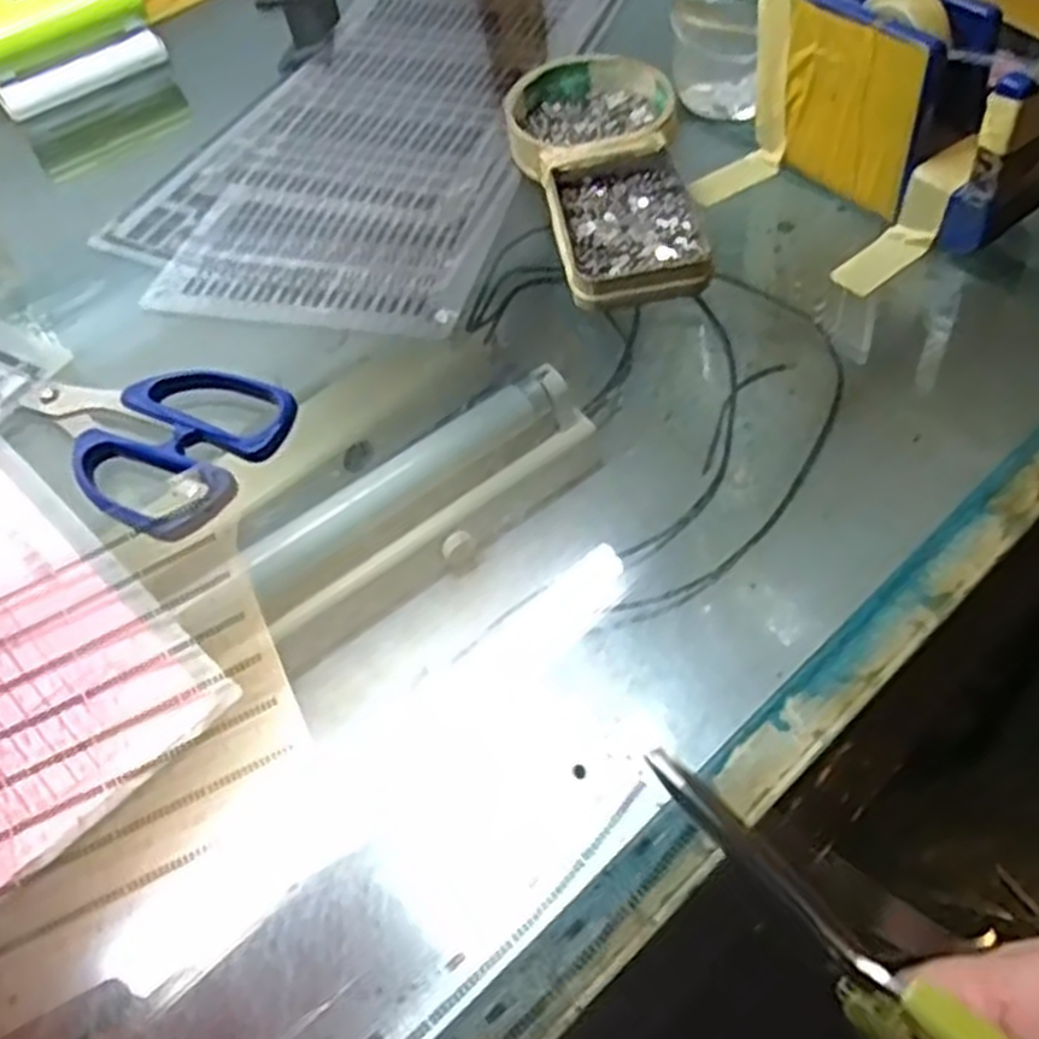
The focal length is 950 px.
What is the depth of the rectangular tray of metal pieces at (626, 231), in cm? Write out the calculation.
Opposite edges: (614, 140), (649, 301)
Actual size ≈ 7.5 cm
Size in the image = sqrt((649 - 614)^2 + (301 - 140)^2) = 165 px
Depth = focal length * actual size / size in the image = 950 * 7.5 / 165 = 43.2 cm
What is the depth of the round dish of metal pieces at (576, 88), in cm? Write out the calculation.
Opposite edges: (510, 154), (671, 83)
Actual size ≈ 8.8 cm
Size in the image = sqrt((671 - 510)^2 + (154 - 83)^2) = 176 px
Depth = focal length * actual size / size in the image = 950 * 8.8 / 176 = 47.5 cm
